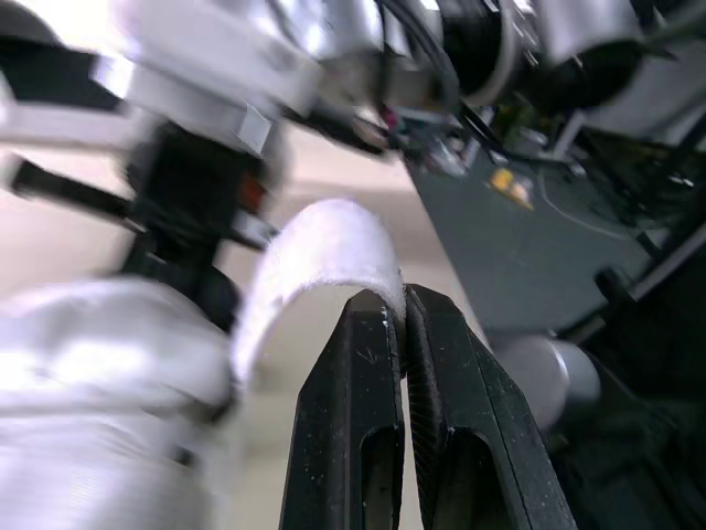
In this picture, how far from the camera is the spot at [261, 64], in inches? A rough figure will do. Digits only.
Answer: 4
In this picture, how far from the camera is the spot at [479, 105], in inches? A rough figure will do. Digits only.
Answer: 10
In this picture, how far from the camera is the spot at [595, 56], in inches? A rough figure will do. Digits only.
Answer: 9
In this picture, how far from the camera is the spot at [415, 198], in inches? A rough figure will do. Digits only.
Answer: 13
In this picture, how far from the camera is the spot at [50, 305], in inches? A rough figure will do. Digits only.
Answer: 5
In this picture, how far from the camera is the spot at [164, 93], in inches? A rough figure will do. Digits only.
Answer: 5
